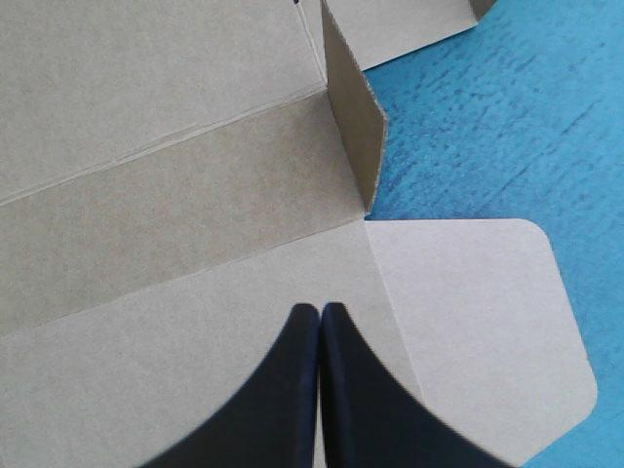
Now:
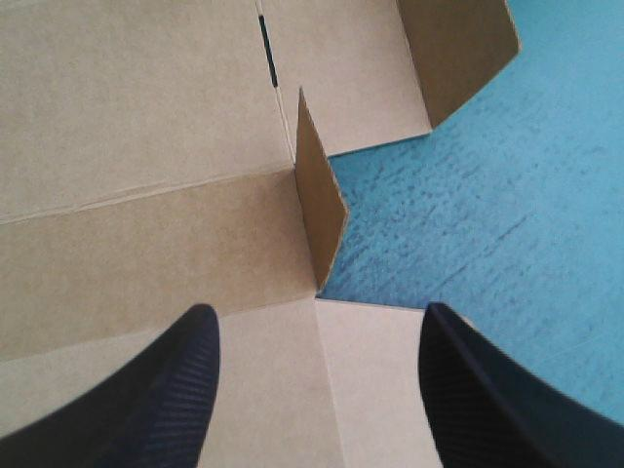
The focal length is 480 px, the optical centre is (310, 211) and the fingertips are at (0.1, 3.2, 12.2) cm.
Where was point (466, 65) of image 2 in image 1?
out of view
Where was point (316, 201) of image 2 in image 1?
[354, 117]
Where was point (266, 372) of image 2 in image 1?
[323, 297]
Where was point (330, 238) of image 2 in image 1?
[372, 154]
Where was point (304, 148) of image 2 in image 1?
[334, 62]
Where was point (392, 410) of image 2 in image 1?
[458, 320]
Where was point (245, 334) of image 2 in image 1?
[297, 263]
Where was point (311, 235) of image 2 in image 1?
[352, 157]
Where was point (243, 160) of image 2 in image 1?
[272, 89]
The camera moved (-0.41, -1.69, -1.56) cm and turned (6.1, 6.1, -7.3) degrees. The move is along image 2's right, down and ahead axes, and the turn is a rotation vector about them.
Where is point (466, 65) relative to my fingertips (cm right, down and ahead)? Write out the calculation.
Match in image 1: out of view, so can't triangulate
Depth ≈ 29.3 cm
Right of the camera ≈ 9.4 cm
Down from the camera ≈ -8.8 cm
From the fingertips = (right, down, depth) - fingertips = (9.4, -8.8, 29.3) - (0.1, 3.2, 12.2) = (9.3, -12.0, 17.1) cm
If I closed now, would that point be between the fingertips? no
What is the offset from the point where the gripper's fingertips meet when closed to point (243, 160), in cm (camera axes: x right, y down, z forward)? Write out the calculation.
Match in image 1: (272, 89)
Lens distortion: small
With the camera's turn undone = (272, 89) rotated by (-6.1, -6.1, 7.3) degrees = (234, 134)
Shift in y = 134 - 160 = -26 px
Pixels from centre = 134 - 211 = -77 px
Depth = (focal length * move down - pixels from centre * move ahead) / shift = (480 * (-1.69) - (-77) * (-1.56)) / (-26) = (-811.2 - 120.12) / (-26) = -931.32 / (-26) = 35.8 cm
Right of the camera = (x - centre x) * depth / focal length = (243 - 310) * 35.8 / 480 = -5.0 cm
Down from the camera = (y - centre y) * depth / focal length = (160 - 211) * 35.8 / 480 = -3.8 cm
From the fingertips = (right, down, depth) - fingertips = (-5.0, -3.8, 35.8) - (0.1, 3.2, 12.2) = (-5.1, -7.0, 23.6) cm
If I closed now, would that point be between the fingertips? no
